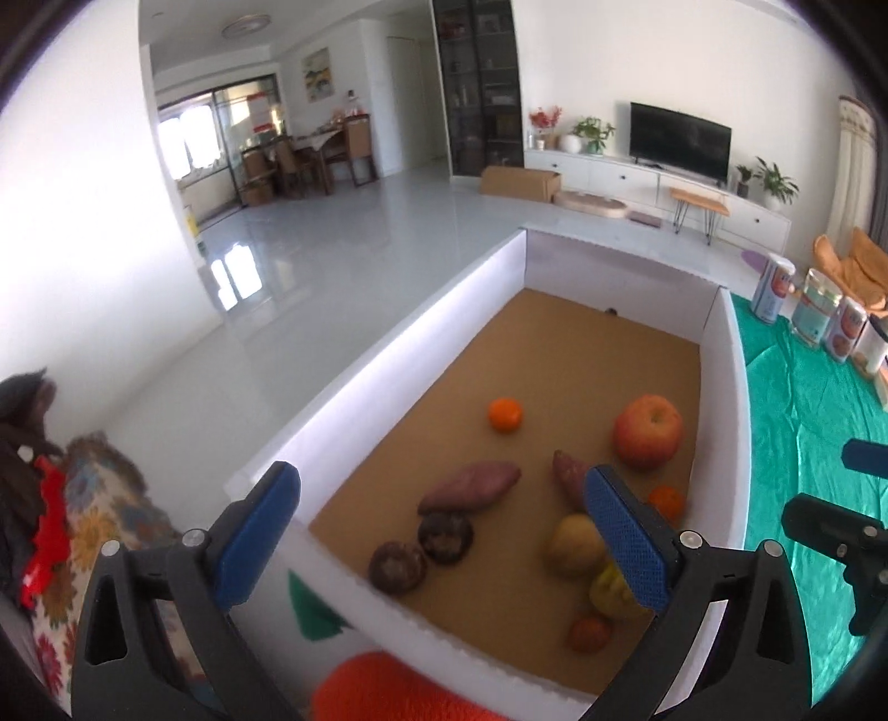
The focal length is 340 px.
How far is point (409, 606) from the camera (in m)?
0.211
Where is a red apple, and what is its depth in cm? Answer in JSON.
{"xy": [649, 429], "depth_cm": 24.9}
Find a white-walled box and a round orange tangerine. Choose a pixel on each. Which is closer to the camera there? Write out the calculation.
White-walled box: at (343, 424), depth ≈ 26.9 cm
Round orange tangerine: at (504, 414), depth ≈ 31.7 cm
Comparison: 26.9 < 31.7
Answer: white-walled box
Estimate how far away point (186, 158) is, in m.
3.002
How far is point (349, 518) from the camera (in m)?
0.270
